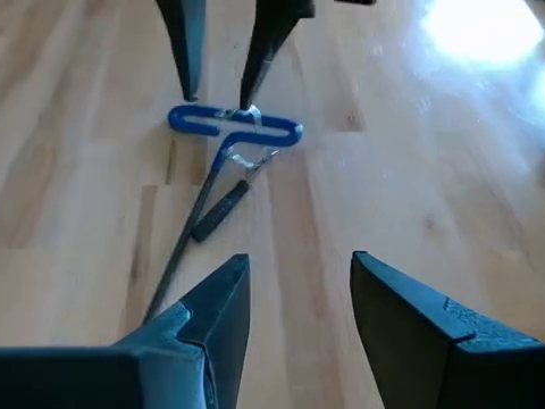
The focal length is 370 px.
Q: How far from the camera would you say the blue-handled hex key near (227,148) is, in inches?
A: 11.0 in.
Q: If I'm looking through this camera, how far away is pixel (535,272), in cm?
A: 24.8 cm.
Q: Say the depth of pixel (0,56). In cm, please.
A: 31.1 cm.
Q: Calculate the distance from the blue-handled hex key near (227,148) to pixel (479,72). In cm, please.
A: 28.4 cm.
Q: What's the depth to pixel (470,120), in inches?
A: 13.1 in.
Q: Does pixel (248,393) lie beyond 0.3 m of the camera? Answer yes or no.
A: No.
